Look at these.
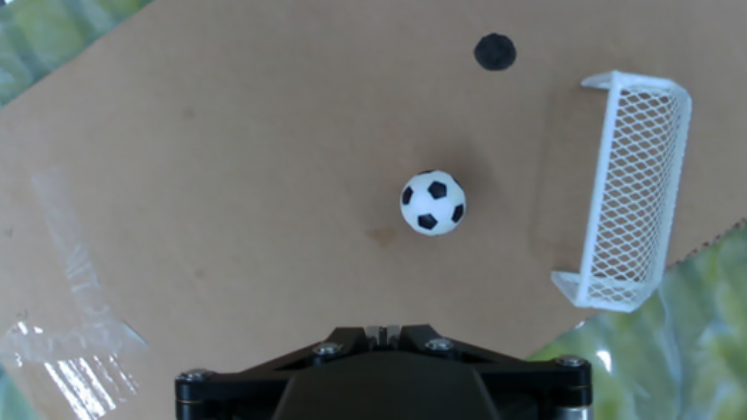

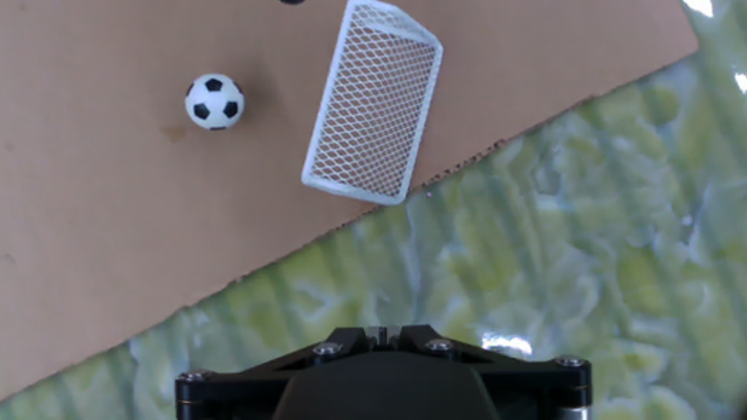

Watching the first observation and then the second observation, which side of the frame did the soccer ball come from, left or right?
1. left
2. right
2
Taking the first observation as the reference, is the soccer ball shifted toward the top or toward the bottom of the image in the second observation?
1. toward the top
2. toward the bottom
1
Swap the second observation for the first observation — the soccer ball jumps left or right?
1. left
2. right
2
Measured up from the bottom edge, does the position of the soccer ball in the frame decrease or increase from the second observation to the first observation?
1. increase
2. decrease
2
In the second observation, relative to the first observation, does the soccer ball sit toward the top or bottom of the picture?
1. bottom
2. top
2
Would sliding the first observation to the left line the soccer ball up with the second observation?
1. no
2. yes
2
